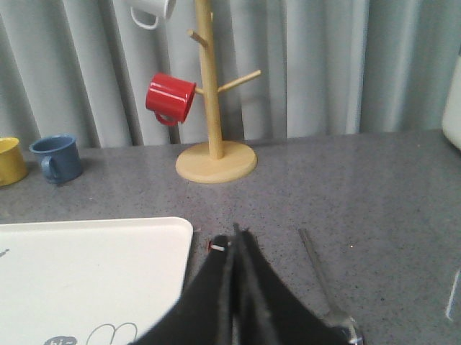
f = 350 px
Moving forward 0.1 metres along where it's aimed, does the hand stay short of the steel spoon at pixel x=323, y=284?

Yep.

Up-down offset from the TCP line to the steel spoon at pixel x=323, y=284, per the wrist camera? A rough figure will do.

0.19 metres down.

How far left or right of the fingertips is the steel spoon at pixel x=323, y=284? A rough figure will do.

0.10 metres to the right.

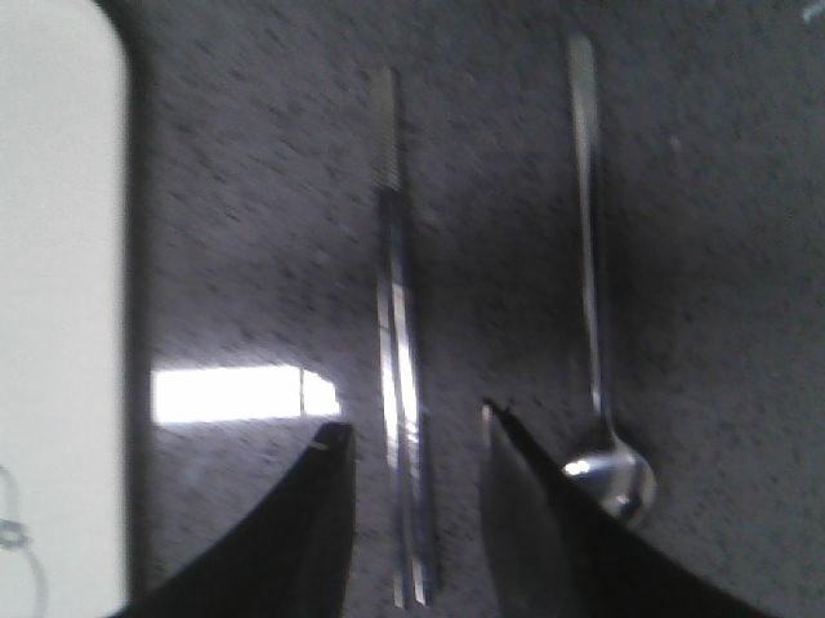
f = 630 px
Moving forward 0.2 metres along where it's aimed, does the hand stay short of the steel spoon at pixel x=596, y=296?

Nope.

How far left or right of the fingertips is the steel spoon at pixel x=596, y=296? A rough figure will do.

0.06 metres to the right.

